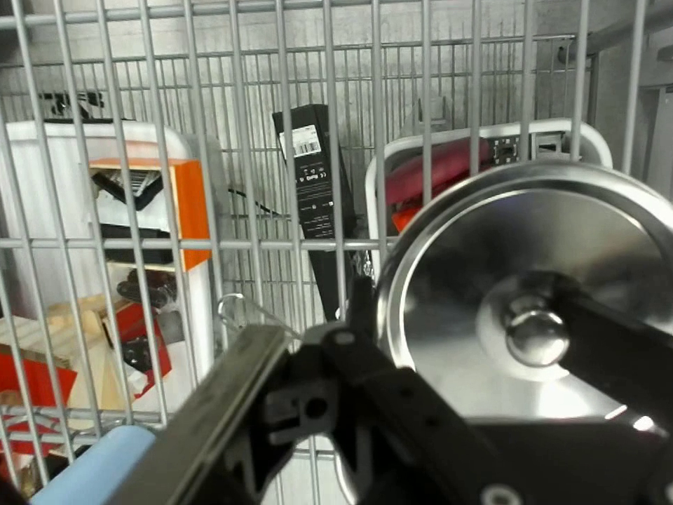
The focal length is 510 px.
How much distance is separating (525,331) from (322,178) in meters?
0.565

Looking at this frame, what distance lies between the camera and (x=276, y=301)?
932mm

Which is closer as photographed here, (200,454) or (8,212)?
(200,454)

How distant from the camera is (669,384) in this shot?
0.307 feet

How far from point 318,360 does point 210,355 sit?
659 mm

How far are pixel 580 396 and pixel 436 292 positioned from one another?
0.062 meters

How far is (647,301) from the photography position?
160 mm

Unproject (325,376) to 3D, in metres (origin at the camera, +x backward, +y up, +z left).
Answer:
(-0.118, -0.028, 0.002)

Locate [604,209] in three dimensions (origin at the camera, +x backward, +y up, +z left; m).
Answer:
(-0.155, 0.014, -0.084)

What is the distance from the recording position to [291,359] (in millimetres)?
119

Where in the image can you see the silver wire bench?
(261, 245)

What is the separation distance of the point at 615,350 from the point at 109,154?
711 mm

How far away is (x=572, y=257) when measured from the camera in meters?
0.161

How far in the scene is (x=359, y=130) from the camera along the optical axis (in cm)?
84.7

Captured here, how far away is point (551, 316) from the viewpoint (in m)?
0.156

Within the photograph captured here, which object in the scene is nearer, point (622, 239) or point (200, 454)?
point (200, 454)

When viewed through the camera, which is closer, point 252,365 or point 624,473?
point 624,473

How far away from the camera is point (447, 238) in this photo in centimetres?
16.8
